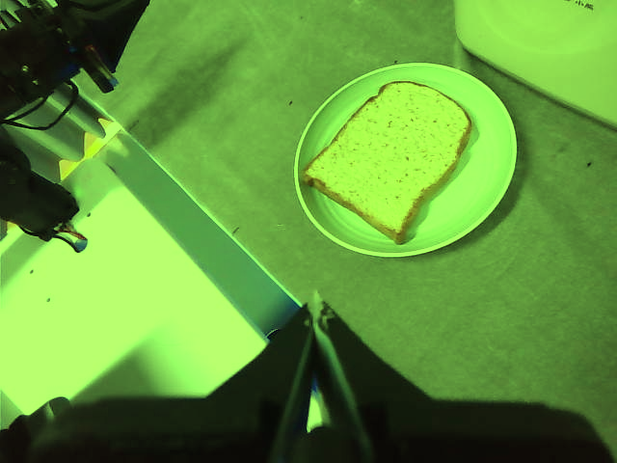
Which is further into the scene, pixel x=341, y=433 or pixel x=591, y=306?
Pixel x=591, y=306 is further away.
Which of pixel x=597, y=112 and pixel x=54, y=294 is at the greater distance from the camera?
Pixel x=54, y=294, by depth.
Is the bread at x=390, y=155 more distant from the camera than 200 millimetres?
yes
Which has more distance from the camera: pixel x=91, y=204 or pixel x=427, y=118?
Pixel x=91, y=204, by depth.
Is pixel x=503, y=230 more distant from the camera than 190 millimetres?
yes
